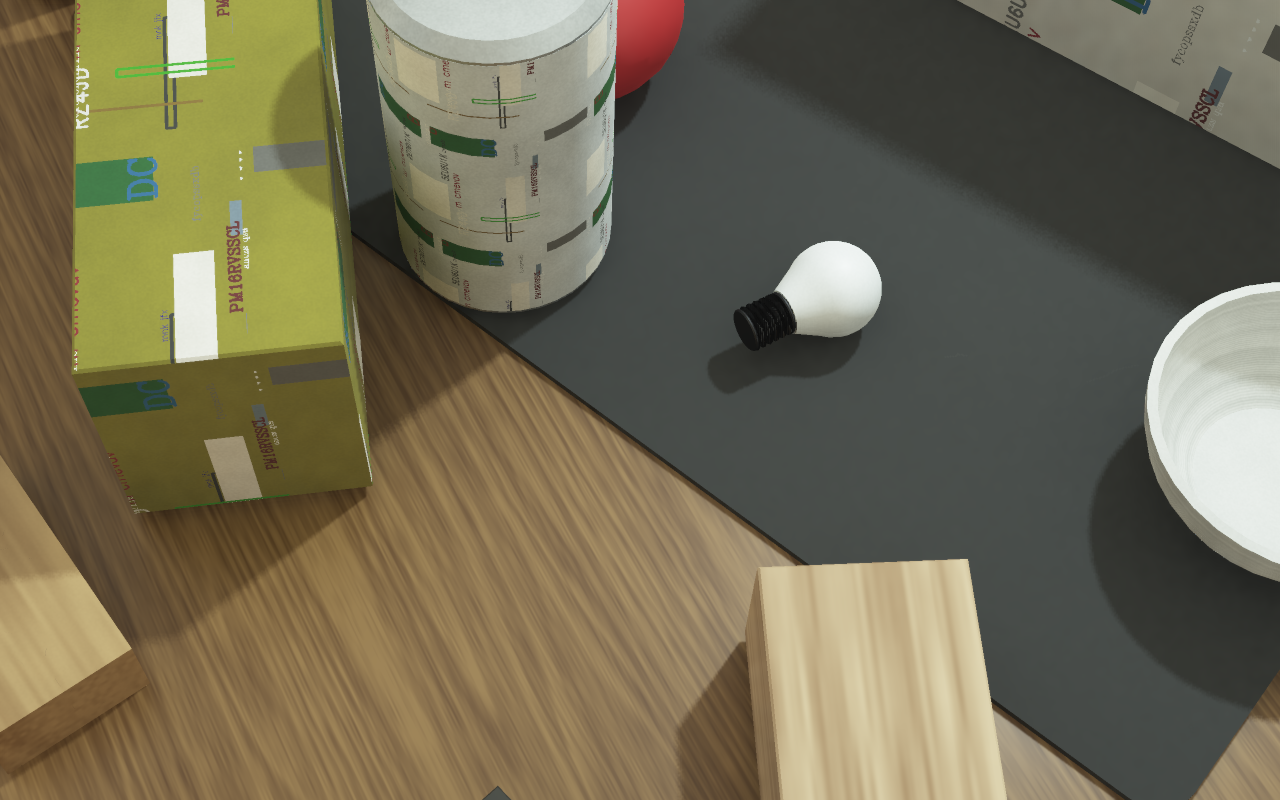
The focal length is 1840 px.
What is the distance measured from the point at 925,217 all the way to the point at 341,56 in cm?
20.0

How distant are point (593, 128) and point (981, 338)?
143 millimetres

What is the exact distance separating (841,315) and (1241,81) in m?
0.157

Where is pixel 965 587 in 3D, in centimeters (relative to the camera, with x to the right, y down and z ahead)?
(8.4, 4.8, 47.6)

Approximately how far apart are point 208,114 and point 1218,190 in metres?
0.319

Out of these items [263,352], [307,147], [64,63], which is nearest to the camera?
[263,352]

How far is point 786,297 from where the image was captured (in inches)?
21.46

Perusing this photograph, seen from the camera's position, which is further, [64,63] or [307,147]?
[64,63]

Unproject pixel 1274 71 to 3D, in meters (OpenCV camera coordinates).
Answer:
(0.197, -0.102, 0.573)

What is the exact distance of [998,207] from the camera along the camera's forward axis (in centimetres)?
59.1

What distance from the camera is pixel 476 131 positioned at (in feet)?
1.593

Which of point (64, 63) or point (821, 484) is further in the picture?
point (64, 63)

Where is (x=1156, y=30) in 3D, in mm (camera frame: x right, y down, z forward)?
(165, -118, 590)

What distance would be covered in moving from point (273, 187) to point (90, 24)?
79 millimetres

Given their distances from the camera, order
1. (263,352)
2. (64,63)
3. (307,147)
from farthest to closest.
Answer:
(64,63) → (307,147) → (263,352)

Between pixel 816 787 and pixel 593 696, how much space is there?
3.20 inches

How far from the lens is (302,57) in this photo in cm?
51.3

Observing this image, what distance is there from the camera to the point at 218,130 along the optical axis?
499 millimetres

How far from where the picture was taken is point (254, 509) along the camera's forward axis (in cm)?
53.1

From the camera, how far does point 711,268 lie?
0.576 m

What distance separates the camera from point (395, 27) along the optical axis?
1.530 feet

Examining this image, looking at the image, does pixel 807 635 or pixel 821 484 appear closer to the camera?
pixel 807 635

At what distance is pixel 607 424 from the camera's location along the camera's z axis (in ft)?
1.802
